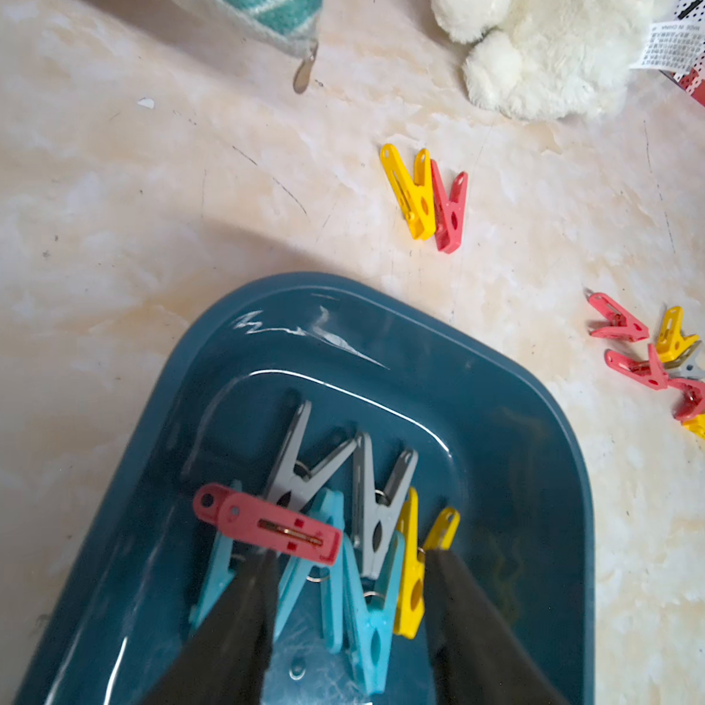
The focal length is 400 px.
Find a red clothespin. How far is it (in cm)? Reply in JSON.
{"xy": [250, 520], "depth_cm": 12.7}
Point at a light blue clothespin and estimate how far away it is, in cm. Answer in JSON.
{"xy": [368, 618], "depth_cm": 15.8}
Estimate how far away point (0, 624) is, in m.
0.124
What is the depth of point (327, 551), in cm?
15.0
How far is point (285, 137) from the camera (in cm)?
21.3
